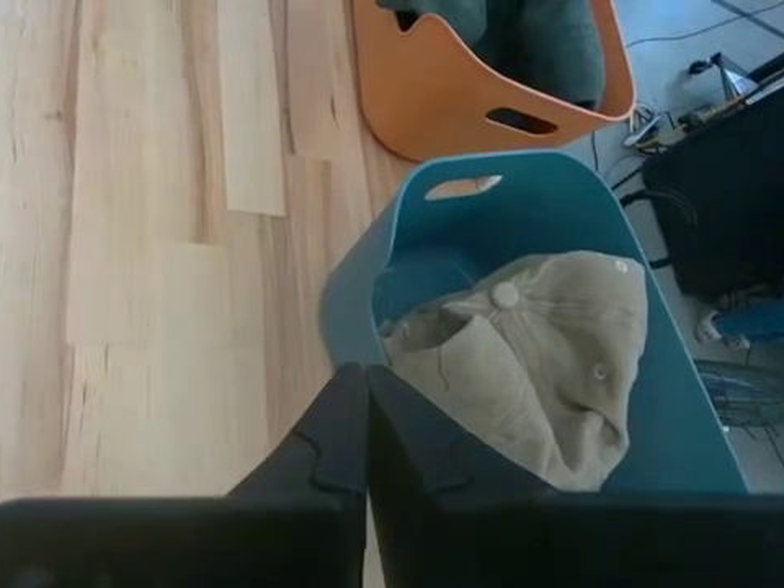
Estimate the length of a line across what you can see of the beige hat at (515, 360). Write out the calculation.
Physical size: about 13.8 cm
Edge pixels: (386, 339), (634, 380)
Size in the image = sqrt((634 - 386)^2 + (380 - 339)^2) = 251 px
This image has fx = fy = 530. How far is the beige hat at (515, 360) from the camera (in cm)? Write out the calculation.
Distance = focal length * physical size / size in the image = 530 * 13.8 / 251 = 29.1 cm
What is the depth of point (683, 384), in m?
0.32
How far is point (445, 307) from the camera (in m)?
0.28
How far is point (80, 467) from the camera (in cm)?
26.6
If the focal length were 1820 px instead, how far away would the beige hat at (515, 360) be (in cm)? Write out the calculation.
Distance = focal length * physical size / size in the image = 1820 * 13.8 / 251 = 100.1 cm
